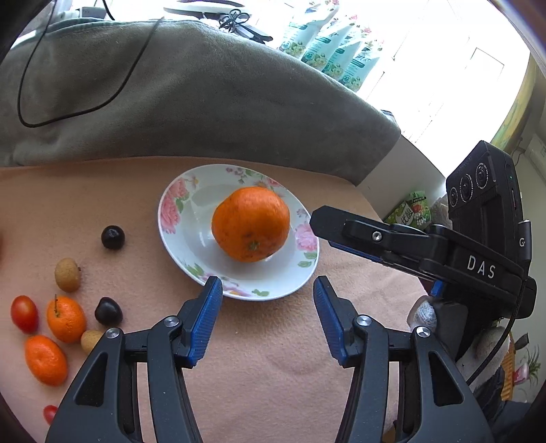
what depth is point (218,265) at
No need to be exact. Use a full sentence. Relative to the camera, point (218,265) sits at a depth of 19 cm.
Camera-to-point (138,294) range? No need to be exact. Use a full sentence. The distance between the lens and point (138,294) is 15 cm.
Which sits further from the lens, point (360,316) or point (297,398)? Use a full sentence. Comparing how far point (297,398) and point (360,316) are from the camera, the farther is point (297,398).
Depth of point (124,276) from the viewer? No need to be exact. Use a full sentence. Point (124,276) is at a depth of 15 cm.
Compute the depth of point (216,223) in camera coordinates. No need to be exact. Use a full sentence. The estimated depth of point (216,223) from the camera is 18 cm.
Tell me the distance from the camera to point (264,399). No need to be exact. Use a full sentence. The image puts point (264,399) at a depth of 13 cm.
